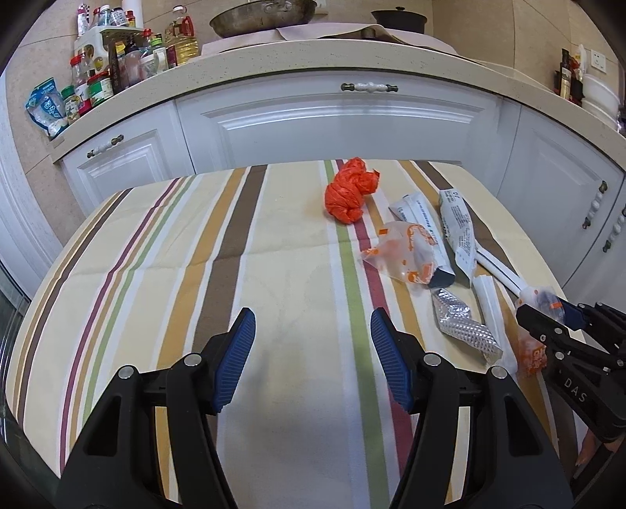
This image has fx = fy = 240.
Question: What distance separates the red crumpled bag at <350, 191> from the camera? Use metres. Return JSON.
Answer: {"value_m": 0.247}

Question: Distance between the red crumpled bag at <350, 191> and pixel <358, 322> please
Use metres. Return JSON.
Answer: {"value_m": 0.136}

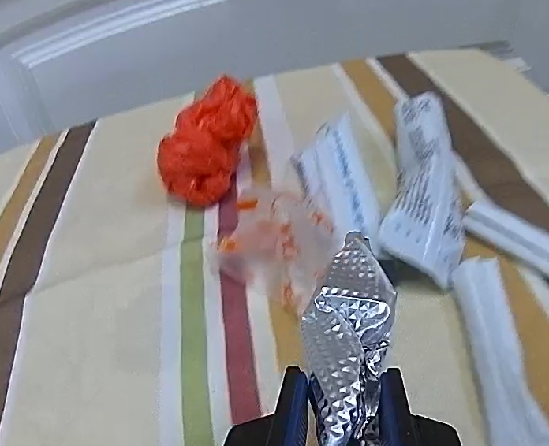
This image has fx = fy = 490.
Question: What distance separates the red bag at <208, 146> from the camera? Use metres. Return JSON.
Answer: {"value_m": 0.271}

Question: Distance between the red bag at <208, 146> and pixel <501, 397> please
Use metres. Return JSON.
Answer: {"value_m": 0.198}

